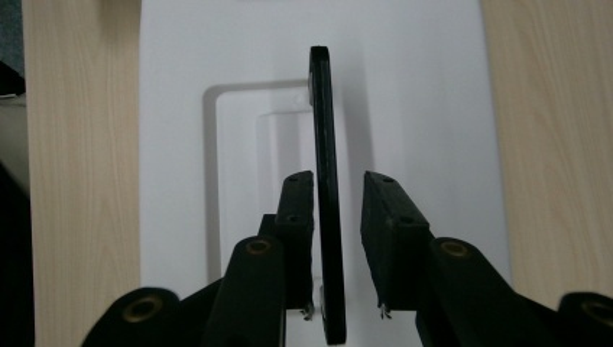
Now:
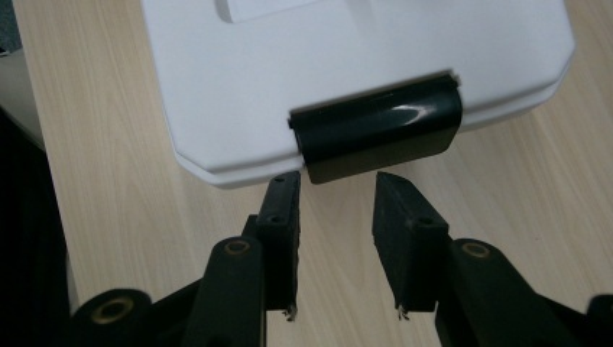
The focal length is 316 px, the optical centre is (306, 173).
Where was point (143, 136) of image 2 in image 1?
[131, 247]
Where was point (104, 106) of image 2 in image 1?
[98, 208]
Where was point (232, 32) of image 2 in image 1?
hidden
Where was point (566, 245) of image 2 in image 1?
out of view
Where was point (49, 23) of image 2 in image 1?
[59, 111]
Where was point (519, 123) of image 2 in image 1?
hidden
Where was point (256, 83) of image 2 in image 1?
out of view
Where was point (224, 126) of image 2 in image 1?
out of view
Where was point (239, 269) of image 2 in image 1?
on the gripper
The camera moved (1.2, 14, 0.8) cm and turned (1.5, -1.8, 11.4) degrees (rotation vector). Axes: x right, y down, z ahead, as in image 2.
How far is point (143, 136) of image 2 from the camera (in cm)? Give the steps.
Match in image 1: (131, 247)
Lens distortion: small
Without the rotation = (131, 247) rotated by (-1.5, 1.8, -11.4) degrees = (161, 286)
Disparity in y = 286 - 136 = 150 px
Pixels from centre = 286 - 173 = 113 px
Depth = (focal length × move down - pixels from centre × move ahead) / disparity = (316 × 14 - 113 × 0.8) / 150 = (4424 - 90.4) / 150 = 4333.6 / 150 = 28.9 cm
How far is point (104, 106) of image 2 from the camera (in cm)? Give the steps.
Match in image 1: (98, 208)
Lens distortion: small
Without the rotation = (98, 208) rotated by (-1.5, 1.8, -11.4) degrees = (122, 255)
Disparity in y = 255 - 106 = 149 px
Pixels from centre = 255 - 173 = 82 px
Depth = (focal length × move down - pixels from centre × move ahead) / disparity = (316 × 14 - 82 × 0.8) / 149 = (4424 - 65.6) / 149 = 4358.4 / 149 = 29.3 cm
